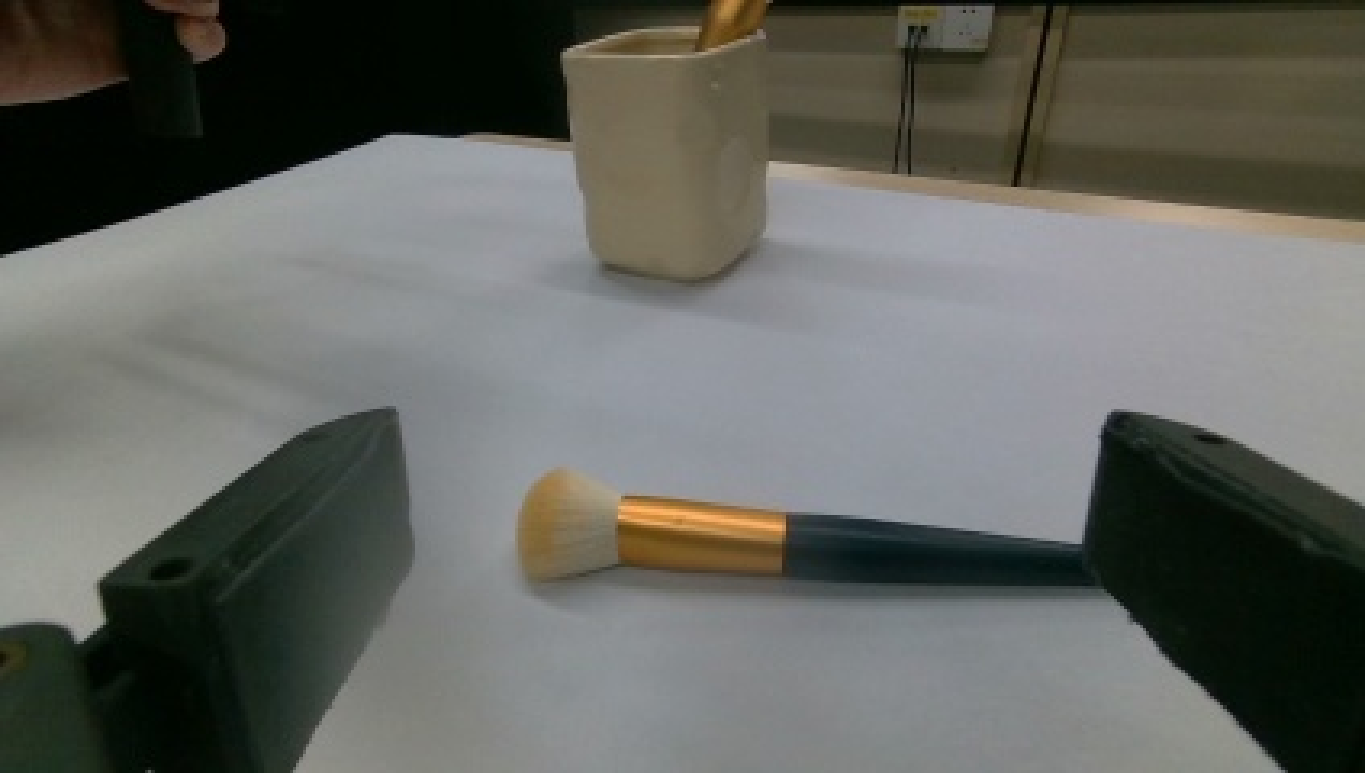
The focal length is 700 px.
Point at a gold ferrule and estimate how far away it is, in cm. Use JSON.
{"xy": [680, 536], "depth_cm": 19.2}
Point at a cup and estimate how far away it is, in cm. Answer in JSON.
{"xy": [664, 101], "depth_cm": 30.4}
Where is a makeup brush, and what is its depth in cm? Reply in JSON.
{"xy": [590, 529], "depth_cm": 19.2}
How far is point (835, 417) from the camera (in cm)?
25.5
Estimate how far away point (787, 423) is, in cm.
25.5
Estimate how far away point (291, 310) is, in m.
0.364
